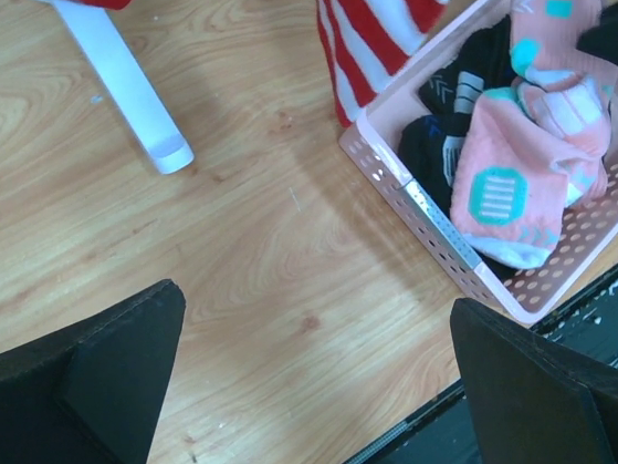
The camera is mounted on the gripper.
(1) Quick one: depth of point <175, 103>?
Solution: About 388 mm
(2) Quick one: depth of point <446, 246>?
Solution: About 352 mm
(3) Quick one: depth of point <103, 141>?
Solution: About 374 mm
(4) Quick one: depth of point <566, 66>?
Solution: About 394 mm
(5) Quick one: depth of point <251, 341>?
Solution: About 387 mm
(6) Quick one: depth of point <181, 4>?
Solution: About 396 mm
